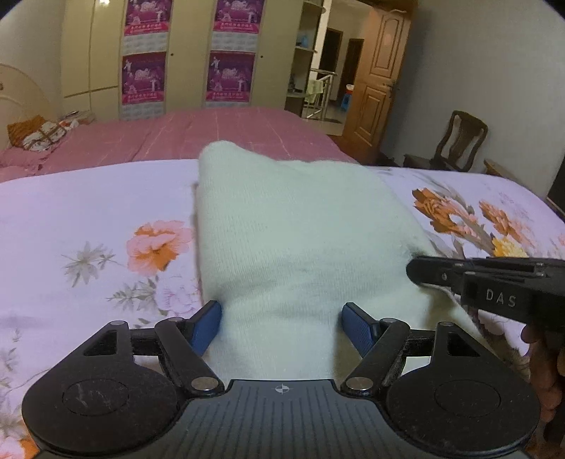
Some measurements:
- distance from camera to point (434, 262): 17.9cm
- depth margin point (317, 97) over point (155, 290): 382.0cm
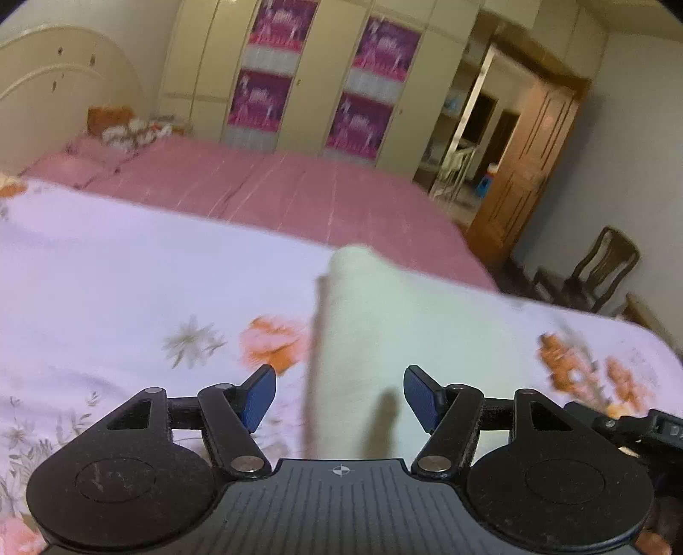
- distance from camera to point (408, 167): 233.6cm
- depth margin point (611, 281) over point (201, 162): 28.8cm
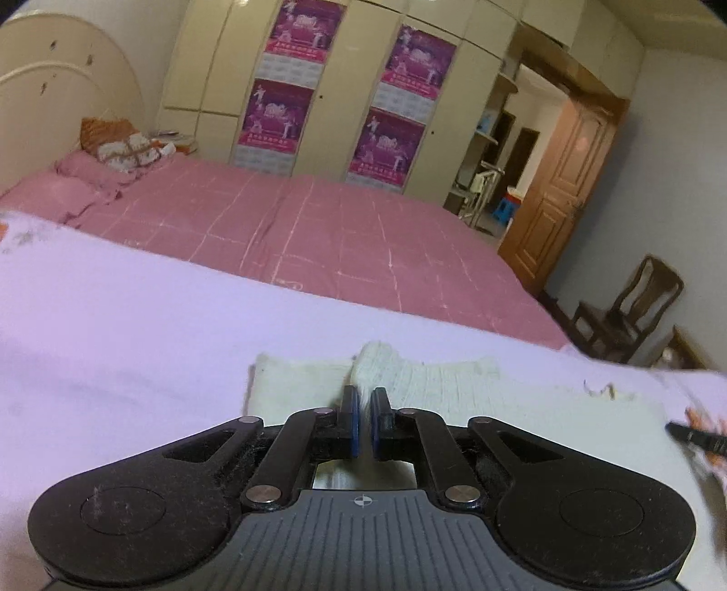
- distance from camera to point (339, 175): 211.9cm
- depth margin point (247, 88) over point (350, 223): 57.8cm
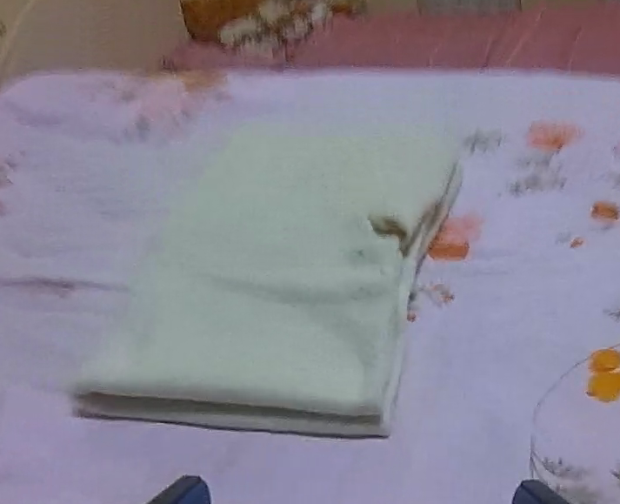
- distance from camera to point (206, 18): 202.4cm
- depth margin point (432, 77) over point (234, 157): 15.6cm
